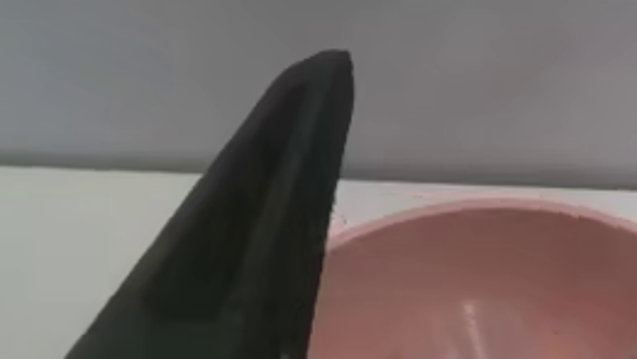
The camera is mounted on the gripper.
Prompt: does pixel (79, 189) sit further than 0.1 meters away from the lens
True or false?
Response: true

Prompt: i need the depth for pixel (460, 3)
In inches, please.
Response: approx. 8.8 inches

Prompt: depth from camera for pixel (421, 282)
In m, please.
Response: approx. 0.201 meters

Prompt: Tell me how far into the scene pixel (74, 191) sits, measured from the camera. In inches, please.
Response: approx. 12.0 inches

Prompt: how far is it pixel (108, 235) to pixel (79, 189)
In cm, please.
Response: approx. 2.4 centimeters

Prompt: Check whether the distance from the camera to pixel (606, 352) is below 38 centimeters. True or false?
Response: true

